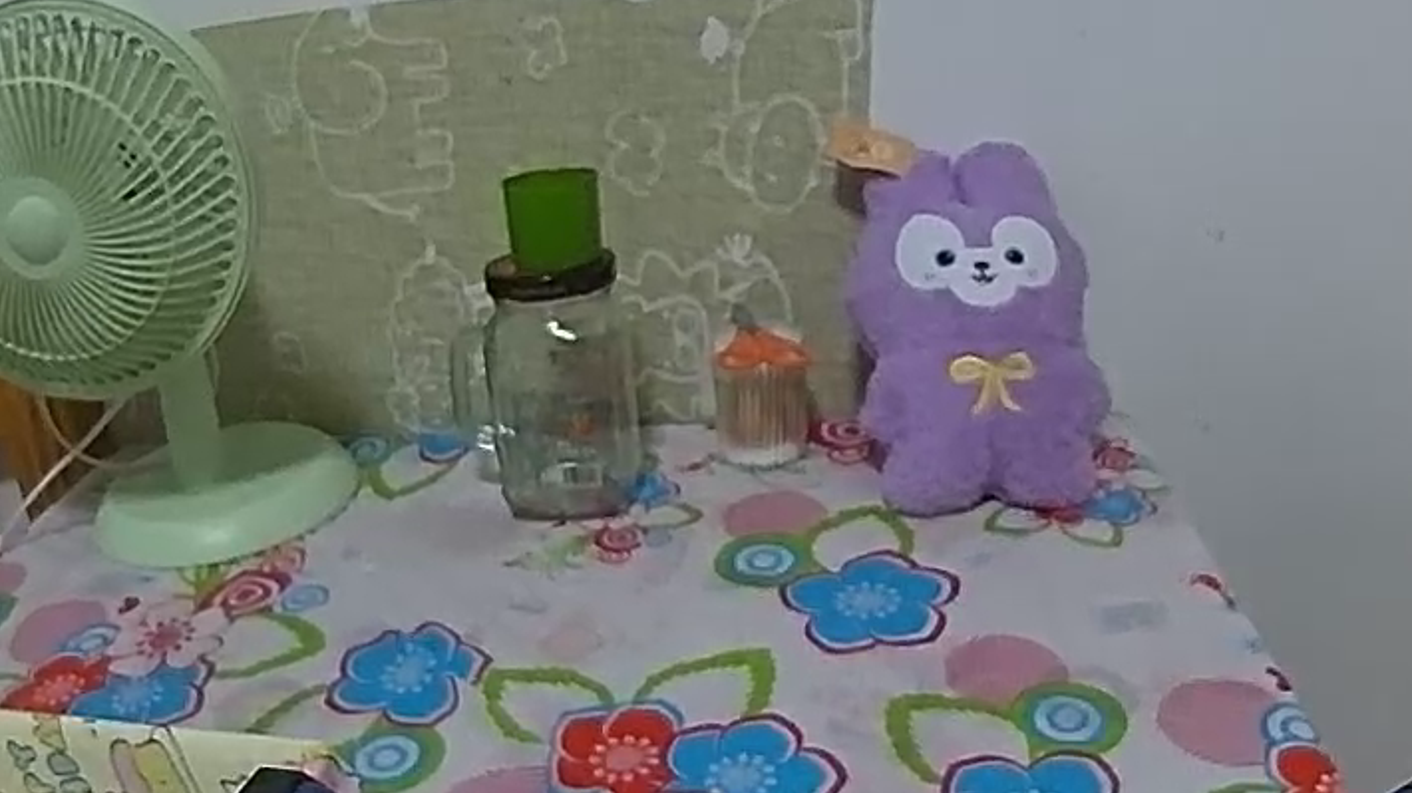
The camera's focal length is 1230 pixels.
Operator: With fingers that open to 7 in, is the purple plush rabbit narrow enough for the gripper to close around it?
Robot: Yes
Operator: Given that the green desk fan won't move, must the purple plush rabbit go left or right to reach it?
Robot: Left
